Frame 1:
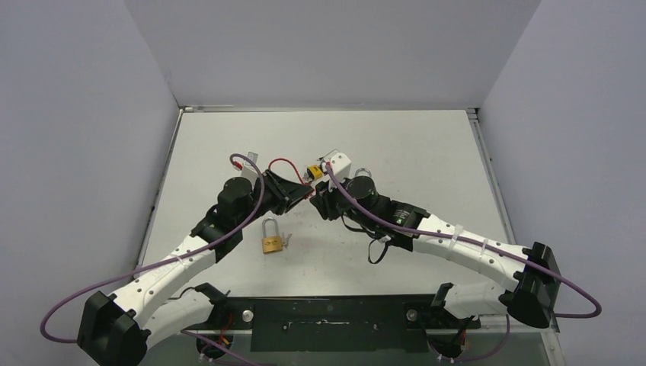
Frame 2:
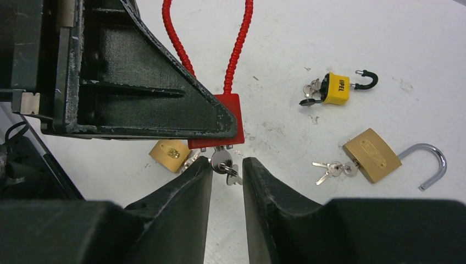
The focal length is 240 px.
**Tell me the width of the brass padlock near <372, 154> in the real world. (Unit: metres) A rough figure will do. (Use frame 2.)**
0.07

